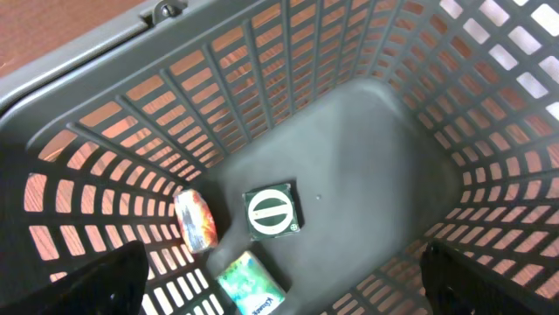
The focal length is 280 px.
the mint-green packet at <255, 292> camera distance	33.3 cm
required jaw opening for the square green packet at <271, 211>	6.2 cm
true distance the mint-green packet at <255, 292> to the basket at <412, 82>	33.7 cm
